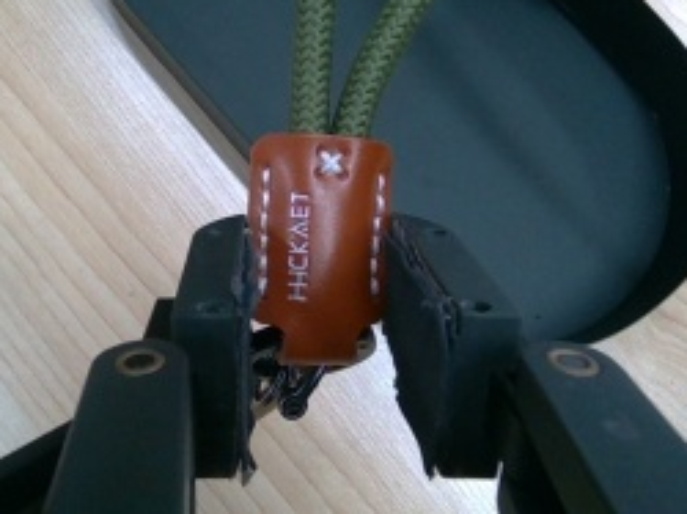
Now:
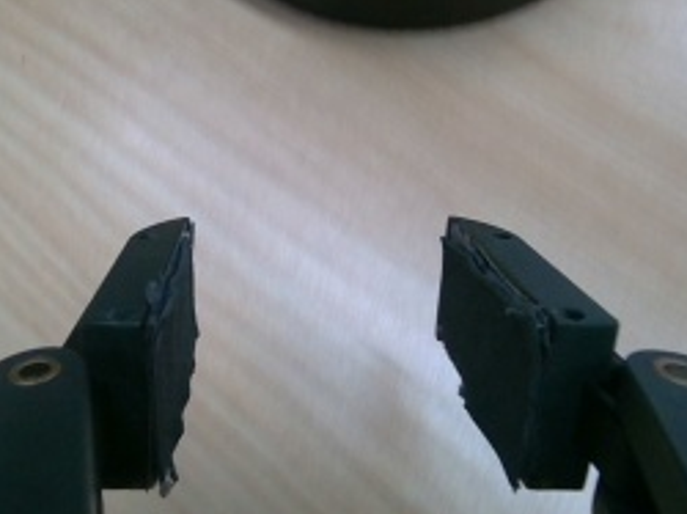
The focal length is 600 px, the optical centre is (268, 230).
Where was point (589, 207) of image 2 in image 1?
out of view
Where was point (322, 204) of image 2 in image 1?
[364, 491]
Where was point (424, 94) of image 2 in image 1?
hidden
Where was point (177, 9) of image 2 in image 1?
hidden
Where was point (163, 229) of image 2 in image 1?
on the gripper
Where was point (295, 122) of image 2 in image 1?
[354, 411]
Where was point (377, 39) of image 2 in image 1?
hidden
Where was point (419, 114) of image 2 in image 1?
hidden
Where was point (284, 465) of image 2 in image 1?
out of view
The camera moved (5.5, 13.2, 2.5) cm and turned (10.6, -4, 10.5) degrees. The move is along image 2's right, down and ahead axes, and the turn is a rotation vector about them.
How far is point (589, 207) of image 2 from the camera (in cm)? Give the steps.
Same point in image 1: out of view, so can't triangulate
Estimated depth: about 16.1 cm
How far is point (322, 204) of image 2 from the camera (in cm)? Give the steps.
Same point in image 1: (364, 491)
Lens distortion: small
With the camera's turn undone = (364, 491) rotated by (-10.6, 4, -10.5) degrees = (483, 612)
Shift in y = 612 - 204 = 408 px
Pixels from centre = 612 - 230 = 382 px
Depth = (focal length * move down - pixels from centre * move ahead) / shift = (600 * 13.2 - 382 * 2.5) / 408 = (7920 - 955) / 408 = 6965 / 408 = 17.1 cm
